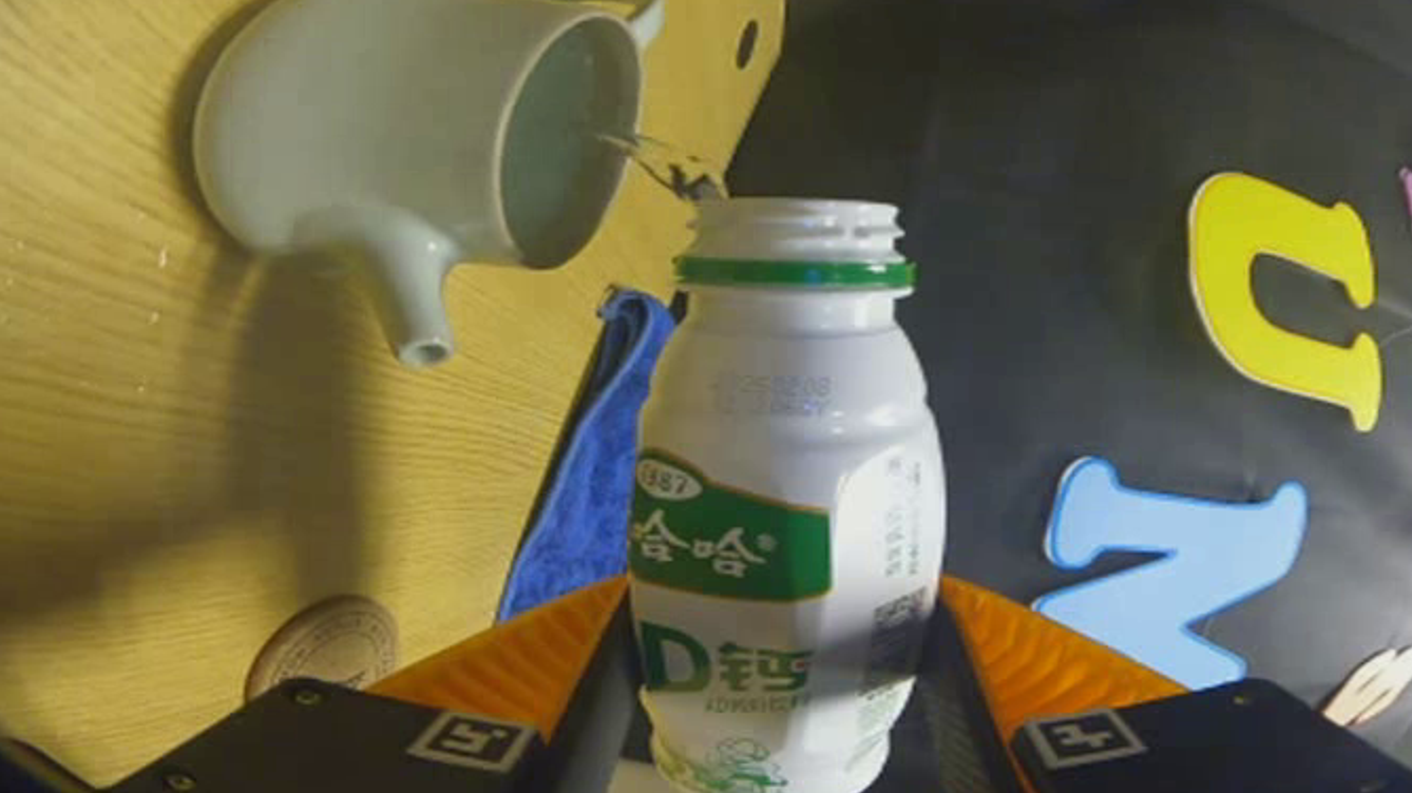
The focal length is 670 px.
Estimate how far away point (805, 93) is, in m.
0.617
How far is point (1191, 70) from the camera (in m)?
0.566
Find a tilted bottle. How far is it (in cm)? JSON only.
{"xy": [788, 515], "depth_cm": 9.7}
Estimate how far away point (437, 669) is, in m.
0.090
